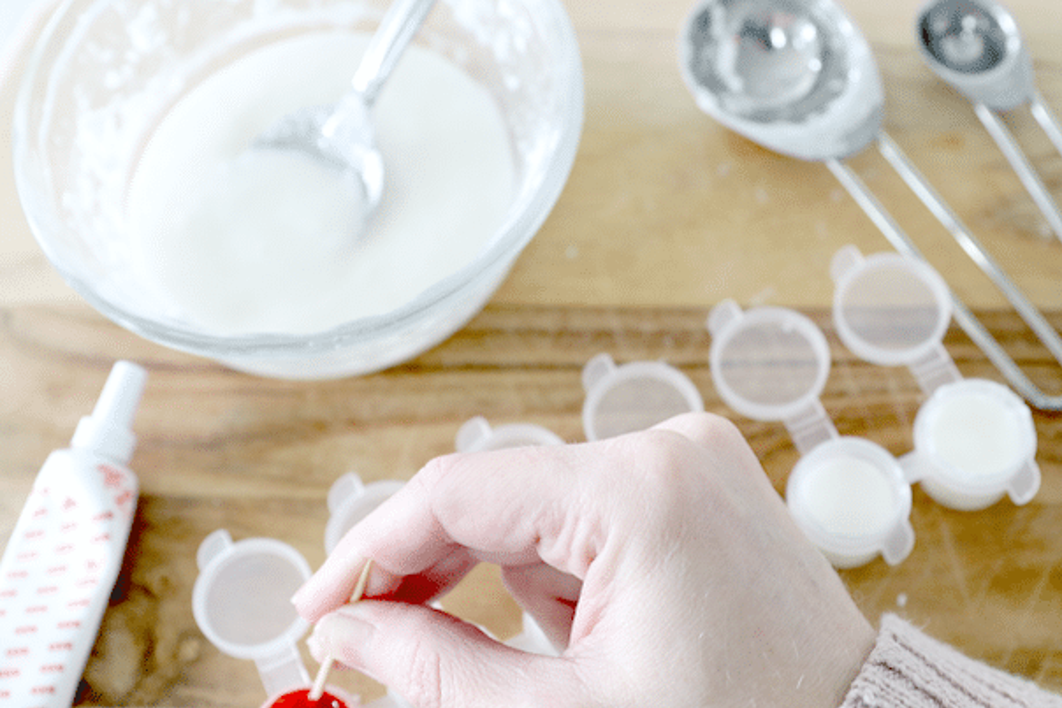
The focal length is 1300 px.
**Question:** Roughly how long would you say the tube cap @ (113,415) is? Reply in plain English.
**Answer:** Roughly 2.7 centimetres.

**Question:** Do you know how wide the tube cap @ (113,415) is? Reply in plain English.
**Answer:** It measures about 1.1 centimetres.

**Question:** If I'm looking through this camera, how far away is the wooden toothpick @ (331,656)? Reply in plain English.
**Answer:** The wooden toothpick @ (331,656) sits about 30.9 centimetres away.

